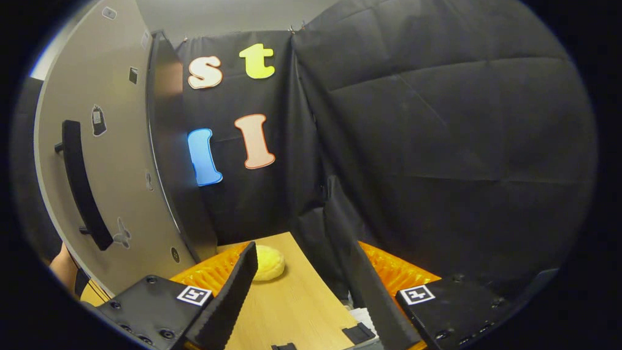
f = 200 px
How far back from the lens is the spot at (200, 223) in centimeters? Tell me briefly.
I'd estimate 54.9 centimeters.
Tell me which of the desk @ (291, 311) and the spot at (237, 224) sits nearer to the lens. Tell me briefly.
The closer one is the desk @ (291, 311).
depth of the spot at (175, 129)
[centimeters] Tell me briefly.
About 46.9 centimeters.
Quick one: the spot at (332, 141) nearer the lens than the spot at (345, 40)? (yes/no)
No
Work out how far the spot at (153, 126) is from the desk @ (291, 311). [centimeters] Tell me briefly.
Roughly 62.6 centimeters.
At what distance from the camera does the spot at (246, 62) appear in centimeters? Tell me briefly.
90.6 centimeters from the camera.
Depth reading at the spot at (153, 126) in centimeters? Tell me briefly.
I'd say 31.8 centimeters.
